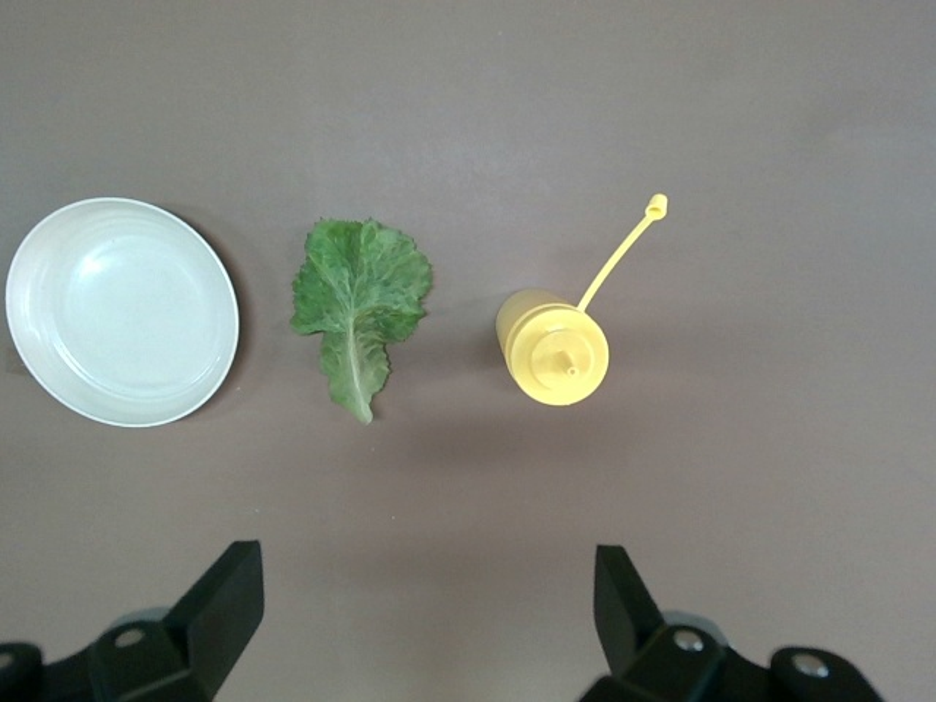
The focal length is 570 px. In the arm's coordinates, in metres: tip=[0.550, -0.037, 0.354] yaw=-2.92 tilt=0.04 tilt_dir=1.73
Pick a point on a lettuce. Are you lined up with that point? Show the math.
Lettuce: pixel (359, 300)
Spot straight below the gripper: (456, 358)
Gap right in the image: about -0.084 m
Gap up in the image: about 0.055 m
Image right, in the arm's axes = (cos(yaw), sin(yaw)) = (cos(-2.92), sin(-2.92)) = (-0.976, -0.220)
Image up, in the arm's axes = (-sin(yaw), cos(yaw)) = (0.220, -0.976)
Move = gap right * image right + gap up * image up = -0.084 * (-0.976, -0.220) + 0.055 * (0.220, -0.976) = (0.094, -0.035) m
Goal = tip + move = (0.550, -0.037) + (0.094, -0.035) = (0.644, -0.072) m
Distance to move = sqrt(0.094^2 + (-0.035)^2) = 0.100 m
Lined up (within 0.02 m)? 0.100 >= 0.02, so no
